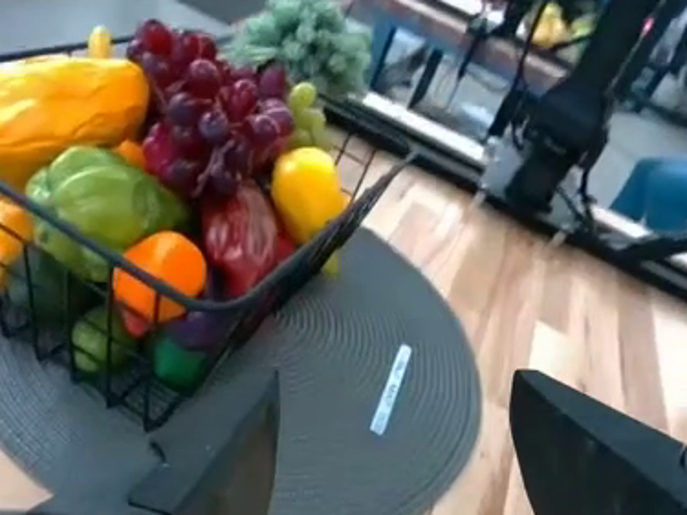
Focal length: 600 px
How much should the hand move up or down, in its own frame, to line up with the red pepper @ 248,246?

down: 26 millimetres

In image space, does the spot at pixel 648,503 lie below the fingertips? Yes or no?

yes

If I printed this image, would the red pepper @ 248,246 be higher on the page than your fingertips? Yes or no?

yes

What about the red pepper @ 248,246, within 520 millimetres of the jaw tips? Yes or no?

yes

